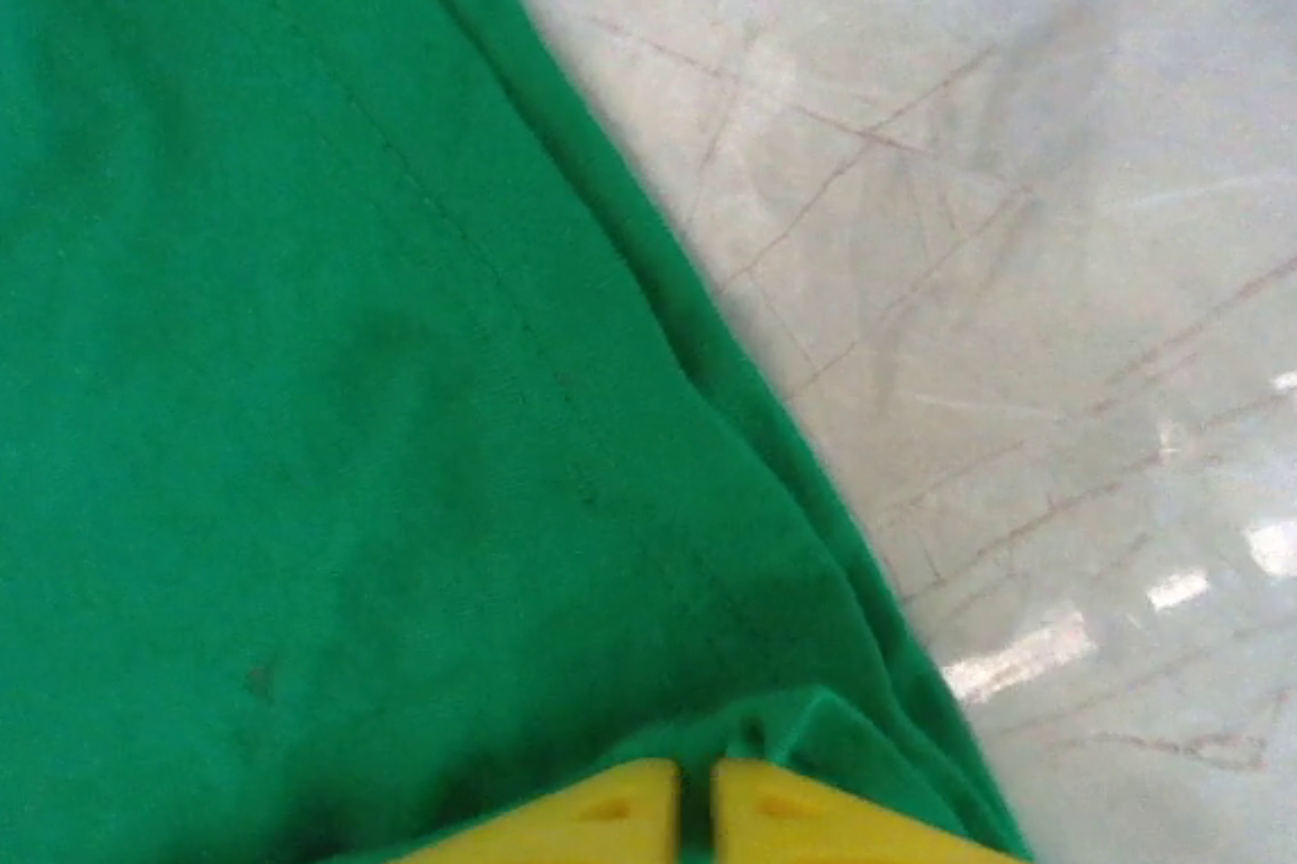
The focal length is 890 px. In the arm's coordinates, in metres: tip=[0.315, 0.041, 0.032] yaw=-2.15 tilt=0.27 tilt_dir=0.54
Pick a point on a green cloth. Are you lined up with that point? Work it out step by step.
Green cloth: pixel (397, 506)
Where the gripper would land: (713, 752)
Error right in the picture ≈ -0.040 m
Error up in the picture ≈ 0.024 m
Picture right, in the arm's axes = (cos(yaw), sin(yaw)) = (cos(-2.15), sin(-2.15)) = (-0.547, -0.837)
Picture up, in the arm's axes = (-sin(yaw), cos(yaw)) = (0.837, -0.547)
Move = error right × picture right + error up × picture up = -0.040 × (-0.547, -0.837) + 0.024 × (0.837, -0.547) = (0.042, 0.020) m
New position = tip + move = (0.315, 0.041) + (0.042, 0.020) = (0.357, 0.061) m
Length of the move = √(0.042² + 0.020²) = 0.047 m
Lined up (within 0.02 m)? 0.047 ≥ 0.02, so no
